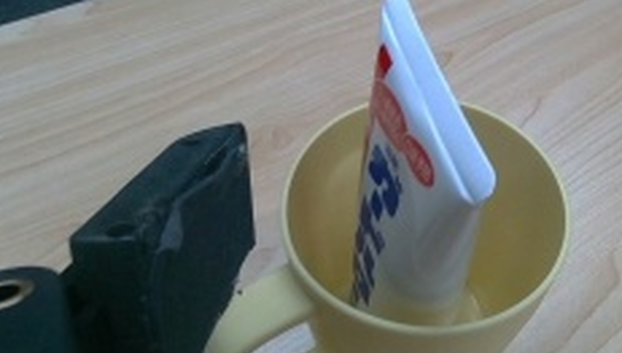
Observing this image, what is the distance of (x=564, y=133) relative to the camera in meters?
0.318

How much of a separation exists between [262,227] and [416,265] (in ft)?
0.518

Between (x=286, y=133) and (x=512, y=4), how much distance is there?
197 mm

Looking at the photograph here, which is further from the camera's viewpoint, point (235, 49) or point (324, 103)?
point (235, 49)

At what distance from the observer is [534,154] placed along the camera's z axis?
18.4cm

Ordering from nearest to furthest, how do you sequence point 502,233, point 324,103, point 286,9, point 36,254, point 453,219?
1. point 453,219
2. point 502,233
3. point 36,254
4. point 324,103
5. point 286,9

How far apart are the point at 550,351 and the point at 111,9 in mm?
335

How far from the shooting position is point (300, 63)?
0.362m

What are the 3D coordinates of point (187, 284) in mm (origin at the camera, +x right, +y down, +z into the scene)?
(-15, 14, 79)

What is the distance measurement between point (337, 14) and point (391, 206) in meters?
0.274

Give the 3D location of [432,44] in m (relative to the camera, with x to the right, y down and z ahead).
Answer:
(0.079, -0.086, 0.370)

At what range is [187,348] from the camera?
0.264ft

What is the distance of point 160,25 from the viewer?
38.7 cm

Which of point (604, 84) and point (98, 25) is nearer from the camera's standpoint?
point (604, 84)

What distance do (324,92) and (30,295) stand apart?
0.287 metres

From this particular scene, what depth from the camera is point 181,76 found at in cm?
35.8

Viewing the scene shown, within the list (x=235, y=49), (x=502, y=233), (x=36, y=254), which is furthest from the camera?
(x=235, y=49)

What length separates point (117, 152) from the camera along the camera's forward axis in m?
0.324

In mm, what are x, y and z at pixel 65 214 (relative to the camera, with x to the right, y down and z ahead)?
(-115, 17, 302)

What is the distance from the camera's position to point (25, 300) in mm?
67

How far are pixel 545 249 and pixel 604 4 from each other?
29.7cm

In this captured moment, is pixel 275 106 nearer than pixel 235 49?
Yes

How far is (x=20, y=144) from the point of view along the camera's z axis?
0.330m
